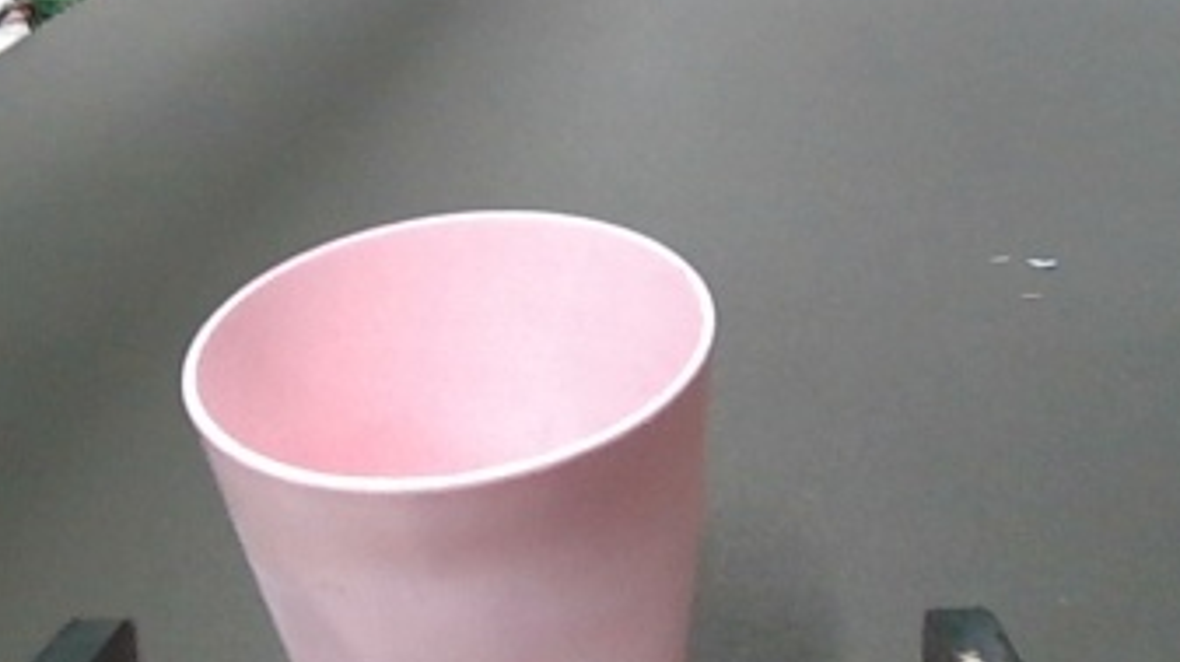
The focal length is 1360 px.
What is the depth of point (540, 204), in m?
0.433
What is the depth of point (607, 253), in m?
0.221
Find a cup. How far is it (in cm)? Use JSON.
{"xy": [456, 530], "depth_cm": 16.7}
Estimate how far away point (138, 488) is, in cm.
30.8
